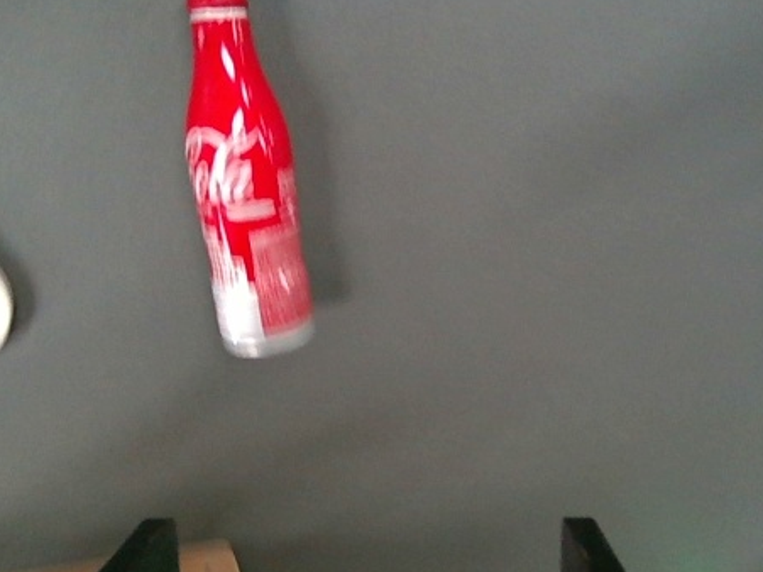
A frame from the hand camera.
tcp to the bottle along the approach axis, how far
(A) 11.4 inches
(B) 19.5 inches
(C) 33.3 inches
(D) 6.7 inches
D

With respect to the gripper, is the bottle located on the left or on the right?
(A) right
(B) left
B

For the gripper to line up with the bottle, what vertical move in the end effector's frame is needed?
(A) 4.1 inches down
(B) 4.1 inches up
B

